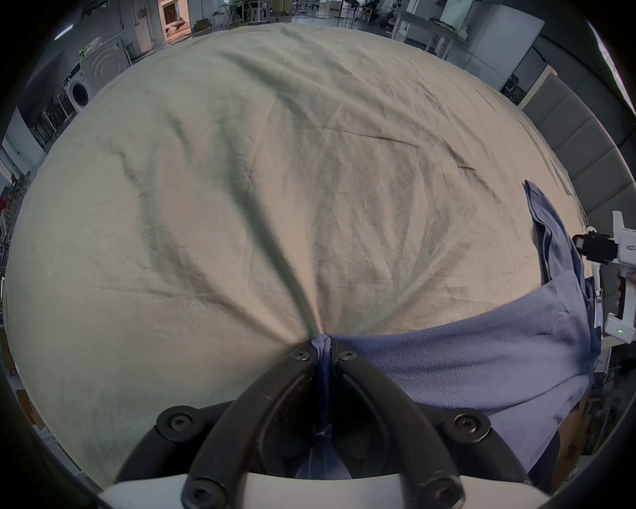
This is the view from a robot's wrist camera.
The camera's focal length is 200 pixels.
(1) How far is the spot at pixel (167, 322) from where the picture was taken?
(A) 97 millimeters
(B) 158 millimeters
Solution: (A) 97 millimeters
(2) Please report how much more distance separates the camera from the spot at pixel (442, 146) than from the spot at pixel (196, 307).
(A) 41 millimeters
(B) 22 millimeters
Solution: (A) 41 millimeters
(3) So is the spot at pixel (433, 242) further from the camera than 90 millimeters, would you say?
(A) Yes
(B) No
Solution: (A) Yes
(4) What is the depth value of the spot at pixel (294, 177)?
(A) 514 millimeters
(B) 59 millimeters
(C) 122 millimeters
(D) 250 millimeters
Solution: (C) 122 millimeters
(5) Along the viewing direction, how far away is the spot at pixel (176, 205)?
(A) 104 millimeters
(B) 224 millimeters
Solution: (A) 104 millimeters
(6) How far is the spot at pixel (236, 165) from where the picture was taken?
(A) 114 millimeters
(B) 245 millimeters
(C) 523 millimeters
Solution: (A) 114 millimeters
